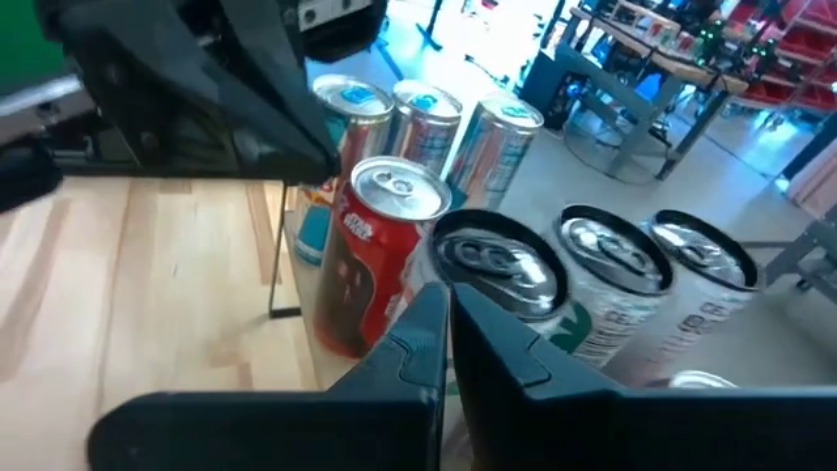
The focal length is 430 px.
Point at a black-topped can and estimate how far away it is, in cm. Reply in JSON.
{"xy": [617, 262], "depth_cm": 17.3}
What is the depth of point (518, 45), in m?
3.81
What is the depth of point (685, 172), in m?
3.70
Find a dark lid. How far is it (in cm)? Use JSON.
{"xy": [489, 253], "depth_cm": 15.5}
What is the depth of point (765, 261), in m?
2.83
